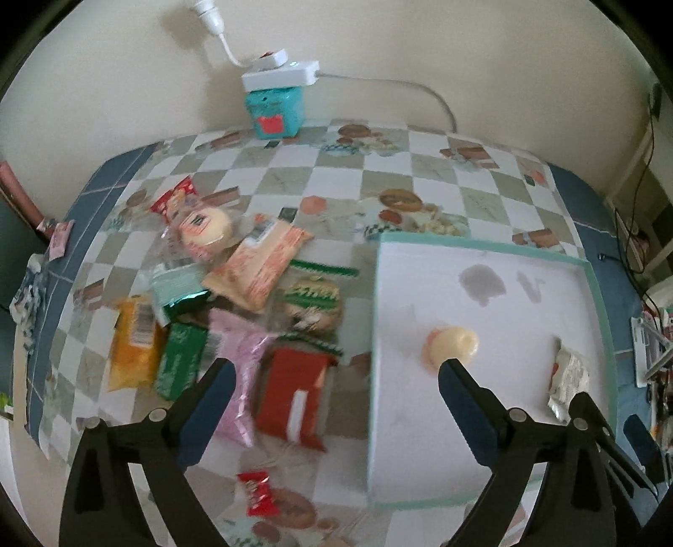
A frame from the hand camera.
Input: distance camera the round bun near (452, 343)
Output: 7.0 inches
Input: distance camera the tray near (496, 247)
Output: 9.1 inches
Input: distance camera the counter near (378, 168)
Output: 12.5 inches
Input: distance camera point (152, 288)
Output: 7.9 inches
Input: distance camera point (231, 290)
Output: 8.5 inches
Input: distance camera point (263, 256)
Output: 8.6 inches
